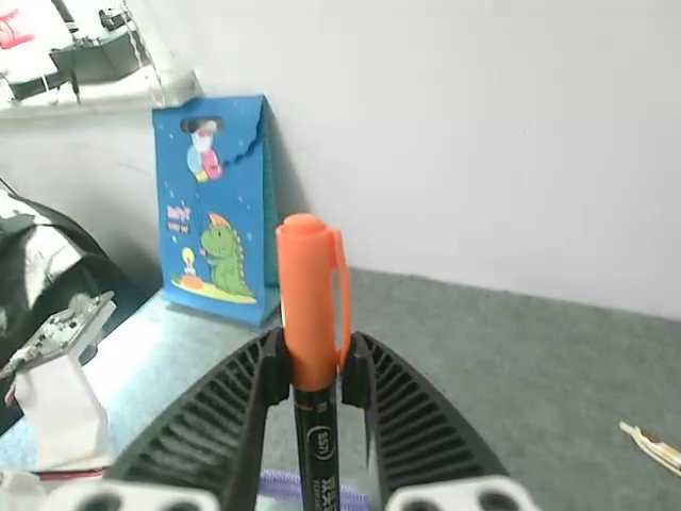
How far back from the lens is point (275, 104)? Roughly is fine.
Looks like 55 cm.
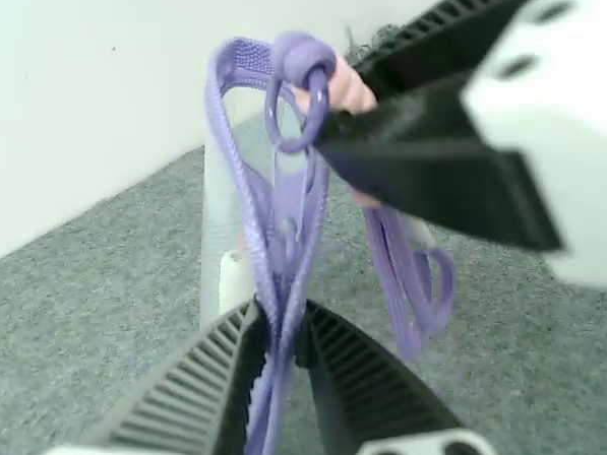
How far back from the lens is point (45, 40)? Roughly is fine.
Looks like 38 cm.
